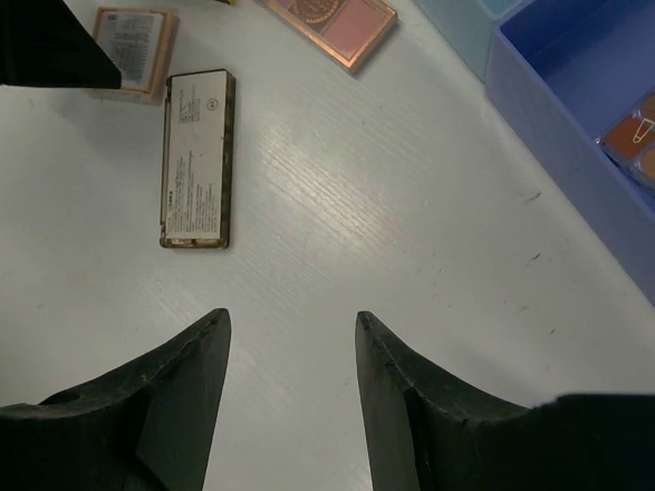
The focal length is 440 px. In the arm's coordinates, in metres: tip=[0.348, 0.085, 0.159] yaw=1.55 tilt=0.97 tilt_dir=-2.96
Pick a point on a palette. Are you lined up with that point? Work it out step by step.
Palette: pixel (348, 28)
Where the gripper would land, going straight down: (362, 309)
Offset right in the picture: about -0.005 m
Offset up in the picture: about 0.186 m
Picture right, in the arm's axes = (cos(yaw), sin(yaw)) = (cos(1.55), sin(1.55)) = (0.021, 1.000)
Picture up, in the arm's axes = (-sin(yaw), cos(yaw)) = (-1.000, 0.021)
Move = offset right * picture right + offset up * picture up = -0.005 * (0.021, 1.000) + 0.186 * (-1.000, 0.021) = (-0.186, -0.001) m
Target = tip + move = (0.348, 0.085) + (-0.186, -0.001) = (0.162, 0.084) m
Length of the move = sqrt((-0.186)^2 + (-0.001)^2) = 0.186 m
Lined up (within 0.02 m)? 0.186 >= 0.02, so no
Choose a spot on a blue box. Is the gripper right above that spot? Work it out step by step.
Blue box: pixel (571, 66)
Where the gripper would land, going straight down: (362, 309)
Offset right in the picture: about 0.125 m
Offset up in the picture: about 0.142 m
Picture right, in the arm's axes = (cos(yaw), sin(yaw)) = (cos(1.55), sin(1.55)) = (0.021, 1.000)
Picture up, in the arm's axes = (-sin(yaw), cos(yaw)) = (-1.000, 0.021)
Move = offset right * picture right + offset up * picture up = 0.125 * (0.021, 1.000) + 0.142 * (-1.000, 0.021) = (-0.139, 0.128) m
Target = tip + move = (0.348, 0.085) + (-0.139, 0.128) = (0.209, 0.213) m
Length of the move = sqrt((-0.139)^2 + 0.128^2) = 0.189 m
Lined up (within 0.02 m)? 0.189 >= 0.02, so no
